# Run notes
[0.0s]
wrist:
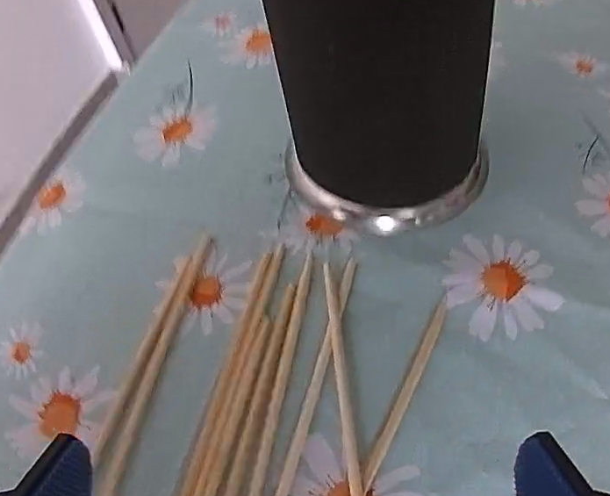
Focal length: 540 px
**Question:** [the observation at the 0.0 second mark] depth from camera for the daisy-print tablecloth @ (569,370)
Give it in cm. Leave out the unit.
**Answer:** 23.1

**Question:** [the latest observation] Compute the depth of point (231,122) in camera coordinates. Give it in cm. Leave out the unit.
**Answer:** 35.6

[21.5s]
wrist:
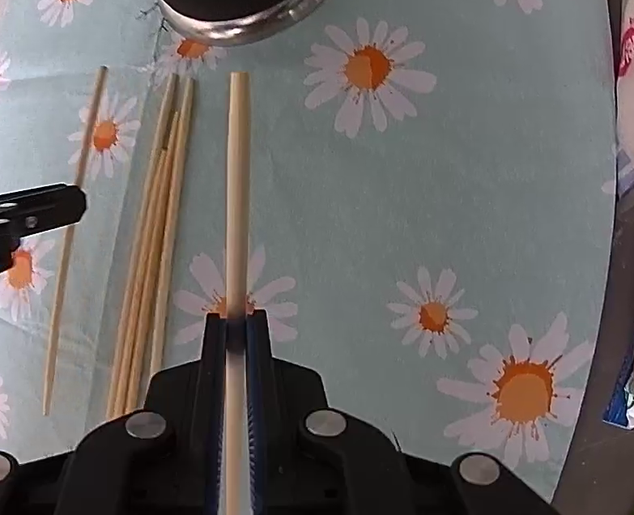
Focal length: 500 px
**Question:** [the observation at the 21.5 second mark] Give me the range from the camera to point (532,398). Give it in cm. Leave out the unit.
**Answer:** 19.3

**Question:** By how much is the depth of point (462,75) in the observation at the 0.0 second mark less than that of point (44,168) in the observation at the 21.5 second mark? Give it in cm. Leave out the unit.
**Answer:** 5.5

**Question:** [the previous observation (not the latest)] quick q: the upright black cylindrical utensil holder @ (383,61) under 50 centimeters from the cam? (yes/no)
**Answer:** Yes.

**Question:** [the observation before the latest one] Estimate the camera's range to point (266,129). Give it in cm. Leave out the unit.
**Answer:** 34.8

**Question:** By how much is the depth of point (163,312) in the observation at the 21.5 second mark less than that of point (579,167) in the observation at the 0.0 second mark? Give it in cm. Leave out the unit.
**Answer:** 5.2

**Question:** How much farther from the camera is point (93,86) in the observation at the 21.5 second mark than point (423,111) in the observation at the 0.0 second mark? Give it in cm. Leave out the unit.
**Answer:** 4.0

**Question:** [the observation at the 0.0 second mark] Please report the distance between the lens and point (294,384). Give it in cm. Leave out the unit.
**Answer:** 24.9

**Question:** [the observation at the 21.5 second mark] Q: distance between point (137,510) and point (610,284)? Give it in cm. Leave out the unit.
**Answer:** 19.5

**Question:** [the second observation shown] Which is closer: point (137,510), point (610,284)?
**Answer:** point (137,510)

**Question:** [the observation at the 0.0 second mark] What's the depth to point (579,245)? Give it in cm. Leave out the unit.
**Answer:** 26.7

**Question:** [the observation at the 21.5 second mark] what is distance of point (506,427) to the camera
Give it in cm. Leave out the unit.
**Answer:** 19.5

